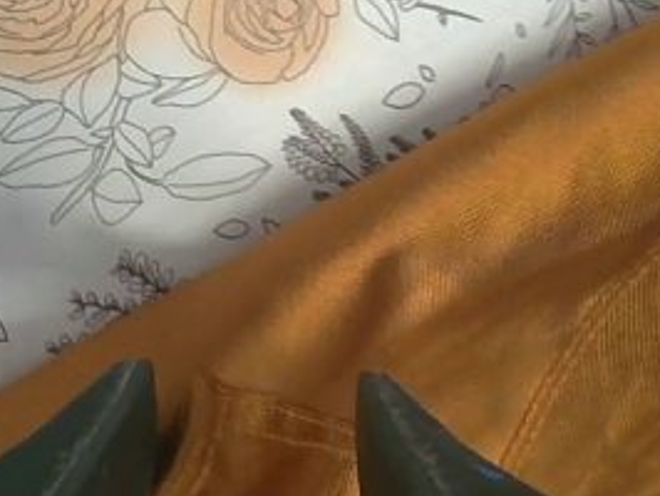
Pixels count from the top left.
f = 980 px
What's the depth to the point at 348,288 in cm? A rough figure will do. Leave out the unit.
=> 17
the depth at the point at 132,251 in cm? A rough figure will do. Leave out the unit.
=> 17
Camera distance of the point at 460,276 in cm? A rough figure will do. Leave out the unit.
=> 18
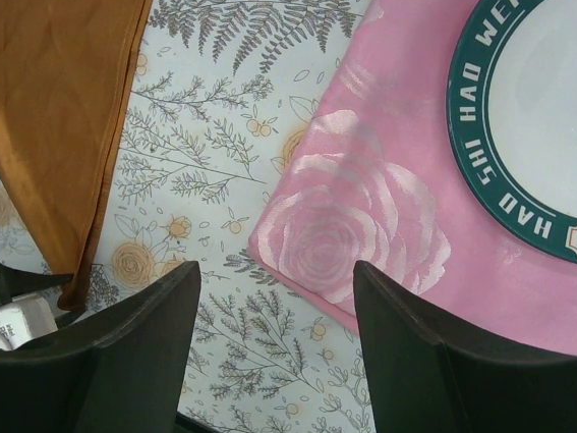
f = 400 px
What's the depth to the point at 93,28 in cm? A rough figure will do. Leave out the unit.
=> 31
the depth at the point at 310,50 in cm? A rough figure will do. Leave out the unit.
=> 28
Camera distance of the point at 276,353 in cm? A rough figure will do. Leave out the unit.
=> 31
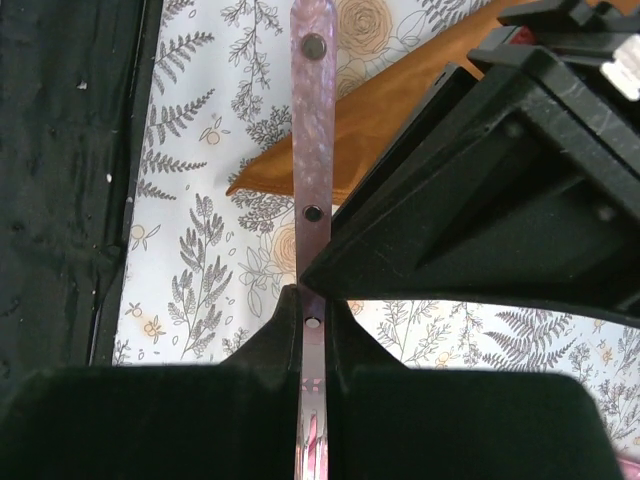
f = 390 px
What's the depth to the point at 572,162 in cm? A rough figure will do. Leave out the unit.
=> 8
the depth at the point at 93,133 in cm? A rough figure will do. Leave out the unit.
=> 22
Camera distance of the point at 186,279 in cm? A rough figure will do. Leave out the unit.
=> 25
